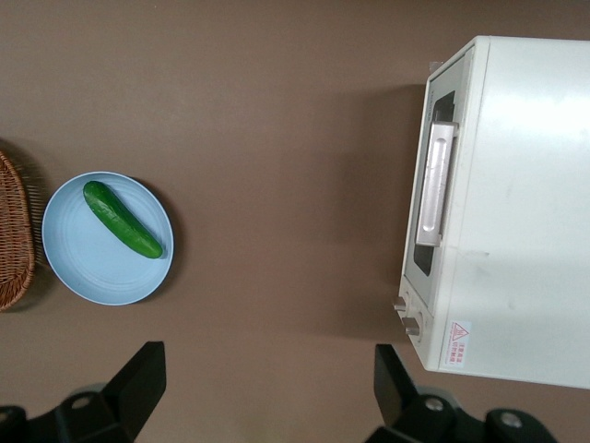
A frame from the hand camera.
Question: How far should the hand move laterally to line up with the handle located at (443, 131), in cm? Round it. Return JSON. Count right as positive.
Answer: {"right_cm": 16}

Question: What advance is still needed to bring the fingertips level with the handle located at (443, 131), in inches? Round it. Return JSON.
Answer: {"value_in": 9}

